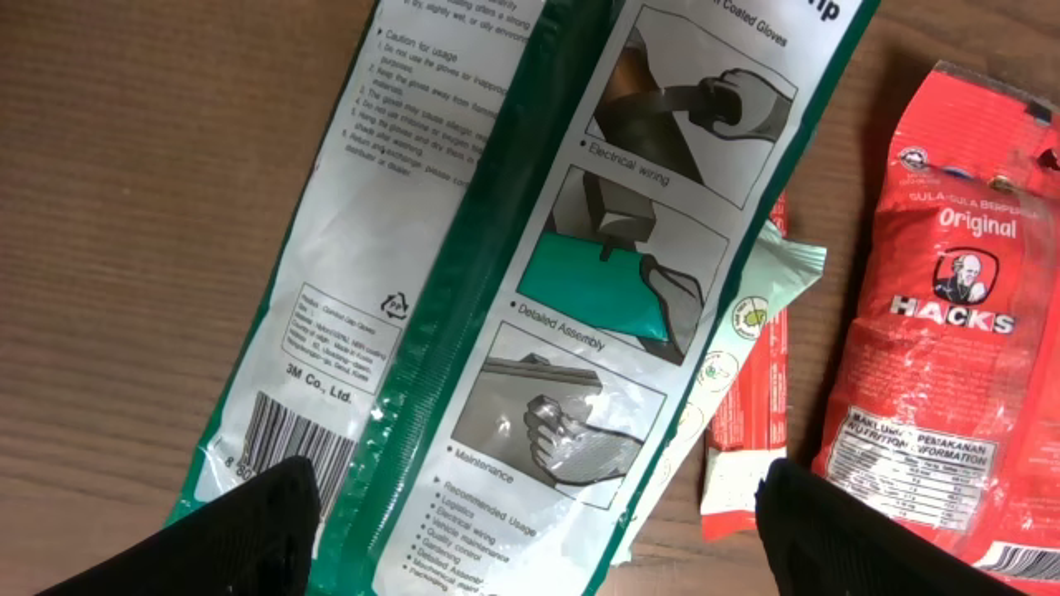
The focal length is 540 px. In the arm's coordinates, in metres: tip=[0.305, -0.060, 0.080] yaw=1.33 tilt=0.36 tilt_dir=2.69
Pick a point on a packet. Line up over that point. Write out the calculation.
Packet: pixel (547, 298)
Where the gripper would land: (514, 396)
Gap right in the image ≈ 0.009 m
Gap up in the image ≈ 0.028 m
Image right, in the arm's axes = (cos(yaw), sin(yaw)) = (cos(1.33), sin(1.33)) = (0.238, 0.971)
Image up, in the arm's axes = (-sin(yaw), cos(yaw)) = (-0.971, 0.238)
Move = gap right * image right + gap up * image up = 0.009 * (0.238, 0.971) + 0.028 * (-0.971, 0.238) = (-0.025, 0.015) m
Target = tip + move = (0.305, -0.060) + (-0.025, 0.015) = (0.280, -0.045) m
Distance to move = sqrt((-0.025)^2 + 0.015^2) = 0.029 m
Lined up to begin with (within 0.02 m)? 0.029 >= 0.02, so no
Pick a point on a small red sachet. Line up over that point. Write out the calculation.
Small red sachet: pixel (746, 447)
Where the gripper would land: (514, 396)
Gap right in the image ≈ 0.080 m
Gap up in the image ≈ -0.026 m
Image right, in the arm's axes = (cos(yaw), sin(yaw)) = (cos(1.33), sin(1.33)) = (0.238, 0.971)
Image up, in the arm's axes = (-sin(yaw), cos(yaw)) = (-0.971, 0.238)
Move = gap right * image right + gap up * image up = 0.080 * (0.238, 0.971) + (-0.026) * (-0.971, 0.238) = (0.044, 0.071) m
Target = tip + move = (0.305, -0.060) + (0.044, 0.071) = (0.349, 0.011) m
Distance to move = sqrt(0.044^2 + 0.071^2) = 0.084 m
Lined up to begin with (within 0.02 m)? 0.084 >= 0.02, so no
